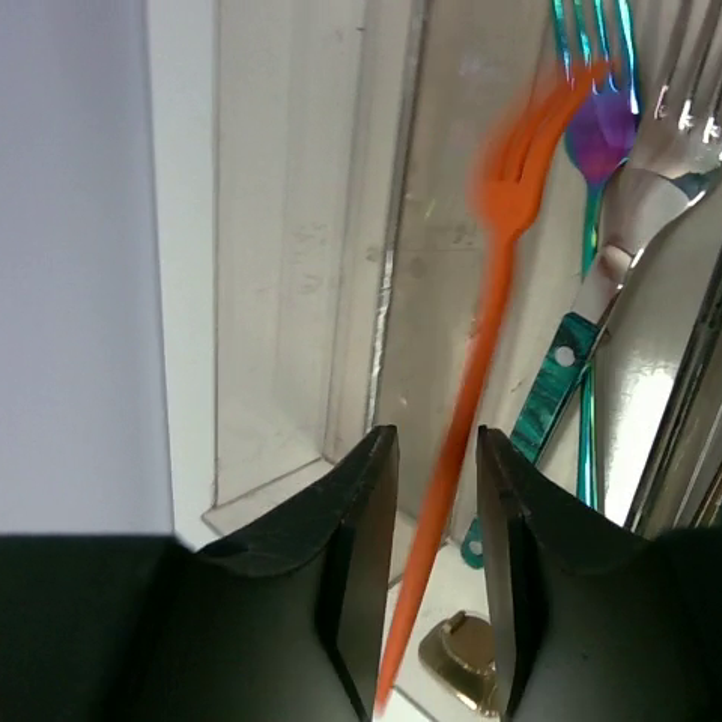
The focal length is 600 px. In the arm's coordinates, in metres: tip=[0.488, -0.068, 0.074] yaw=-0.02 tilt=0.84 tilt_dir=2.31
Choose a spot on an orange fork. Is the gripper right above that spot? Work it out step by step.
Orange fork: at (509, 187)
Going straight down, the gripper lands at: (538, 385)
Error right in the image: about -0.017 m
Error up in the image: about 0.061 m
Image right, in the arm's axes = (cos(yaw), sin(yaw)) = (cos(-0.02), sin(-0.02)) = (1.000, -0.020)
Image up, in the arm's axes = (-sin(yaw), cos(yaw)) = (0.020, 1.000)
Move = error right * image right + error up * image up = -0.017 * (1.000, -0.020) + 0.061 * (0.020, 1.000) = (-0.016, 0.061) m
New position = tip + move = (0.488, -0.068) + (-0.016, 0.061) = (0.472, -0.007) m
Distance to move = sqrt((-0.016)^2 + 0.061^2) = 0.063 m
Lined up (within 0.02 m)? 0.063 >= 0.02, so no
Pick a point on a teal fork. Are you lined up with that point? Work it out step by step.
Teal fork: at (602, 128)
Going straight down, the gripper lands at: (538, 385)
Error right in the image: about 0.012 m
Error up in the image: about 0.076 m
Image right, in the arm's axes = (cos(yaw), sin(yaw)) = (cos(-0.02), sin(-0.02)) = (1.000, -0.020)
Image up, in the arm's axes = (-sin(yaw), cos(yaw)) = (0.020, 1.000)
Move = error right * image right + error up * image up = 0.012 * (1.000, -0.020) + 0.076 * (0.020, 1.000) = (0.014, 0.076) m
New position = tip + move = (0.488, -0.068) + (0.014, 0.076) = (0.502, 0.008) m
Distance to move = sqrt(0.014^2 + 0.076^2) = 0.077 m
Lined up (within 0.02 m)? 0.077 >= 0.02, so no
